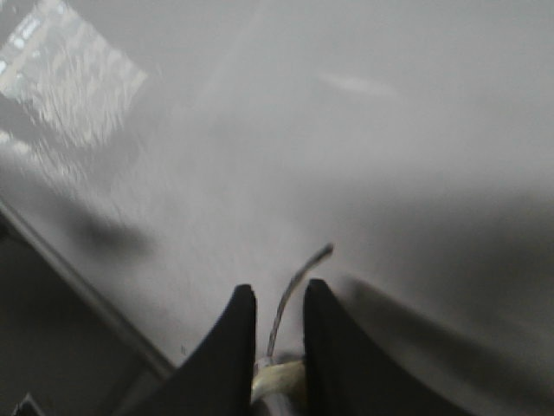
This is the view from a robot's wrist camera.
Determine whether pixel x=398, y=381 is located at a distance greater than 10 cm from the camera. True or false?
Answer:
false
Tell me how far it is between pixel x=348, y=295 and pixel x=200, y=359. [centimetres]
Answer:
approx. 9.2 cm
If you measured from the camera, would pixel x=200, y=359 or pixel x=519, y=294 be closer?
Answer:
pixel x=200, y=359
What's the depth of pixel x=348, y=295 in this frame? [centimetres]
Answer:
approx. 16.1 cm
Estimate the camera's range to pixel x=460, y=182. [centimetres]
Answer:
approx. 15.2 cm
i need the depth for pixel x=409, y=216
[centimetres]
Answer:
approx. 15.5 cm
